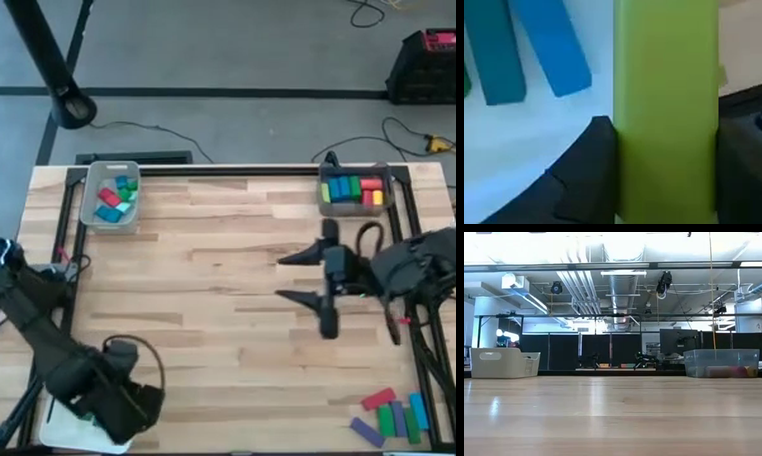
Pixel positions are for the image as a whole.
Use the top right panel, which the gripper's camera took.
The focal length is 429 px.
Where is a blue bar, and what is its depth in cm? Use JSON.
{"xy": [553, 29], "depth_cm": 25.0}
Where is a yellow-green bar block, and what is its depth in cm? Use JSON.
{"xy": [662, 84], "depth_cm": 9.8}
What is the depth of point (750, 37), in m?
0.284
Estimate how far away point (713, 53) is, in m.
0.098
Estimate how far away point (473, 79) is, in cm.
26.7
